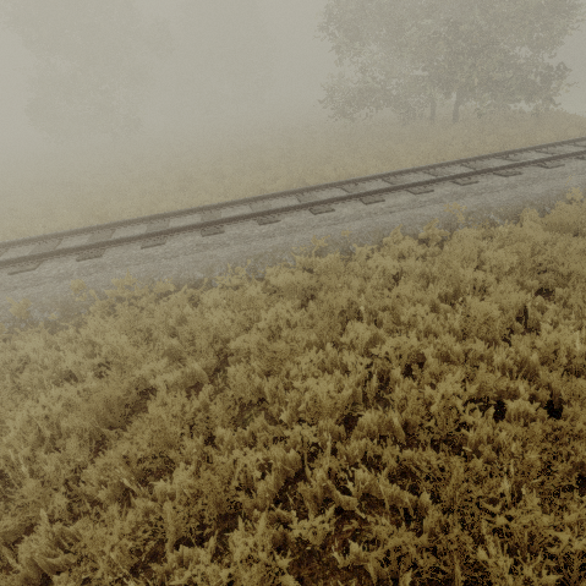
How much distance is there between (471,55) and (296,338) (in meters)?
17.7

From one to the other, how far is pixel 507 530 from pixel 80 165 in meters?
28.7

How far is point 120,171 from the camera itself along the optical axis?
2153 centimetres

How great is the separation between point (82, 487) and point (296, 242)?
5904 millimetres

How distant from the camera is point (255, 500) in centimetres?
379

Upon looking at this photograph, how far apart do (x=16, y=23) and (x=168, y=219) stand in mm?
27463

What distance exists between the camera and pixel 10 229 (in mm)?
12699

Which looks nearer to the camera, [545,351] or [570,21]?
[545,351]

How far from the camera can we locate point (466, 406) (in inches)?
169

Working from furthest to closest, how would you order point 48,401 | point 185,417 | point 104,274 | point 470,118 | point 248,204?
point 470,118 → point 248,204 → point 104,274 → point 48,401 → point 185,417

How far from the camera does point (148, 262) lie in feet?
28.9

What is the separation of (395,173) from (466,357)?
7.97 m

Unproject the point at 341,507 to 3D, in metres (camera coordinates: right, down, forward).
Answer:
(0.49, 2.09, 3.84)

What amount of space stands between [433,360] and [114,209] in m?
12.2

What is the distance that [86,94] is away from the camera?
92.3ft

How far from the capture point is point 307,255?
25.9ft

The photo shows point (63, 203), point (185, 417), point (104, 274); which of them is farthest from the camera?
point (63, 203)

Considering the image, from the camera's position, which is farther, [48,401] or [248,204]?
[248,204]

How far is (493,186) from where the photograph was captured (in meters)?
10.1

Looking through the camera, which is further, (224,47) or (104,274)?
(224,47)

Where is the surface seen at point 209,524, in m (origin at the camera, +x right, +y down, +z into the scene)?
(-0.75, 2.12, 3.68)

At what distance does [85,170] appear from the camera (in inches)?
899
